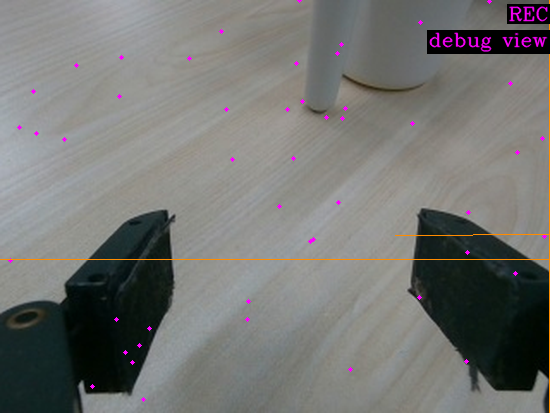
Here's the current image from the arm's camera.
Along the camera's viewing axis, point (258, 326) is five inches out.
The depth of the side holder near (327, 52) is seven inches.
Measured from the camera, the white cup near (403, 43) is eight inches away.
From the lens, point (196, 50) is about nine inches away.
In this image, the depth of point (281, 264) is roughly six inches.
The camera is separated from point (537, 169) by eight inches.
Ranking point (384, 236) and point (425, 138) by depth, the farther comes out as point (425, 138).
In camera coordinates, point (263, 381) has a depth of five inches.
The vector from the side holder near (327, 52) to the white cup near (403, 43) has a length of two inches.
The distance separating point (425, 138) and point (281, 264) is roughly four inches.
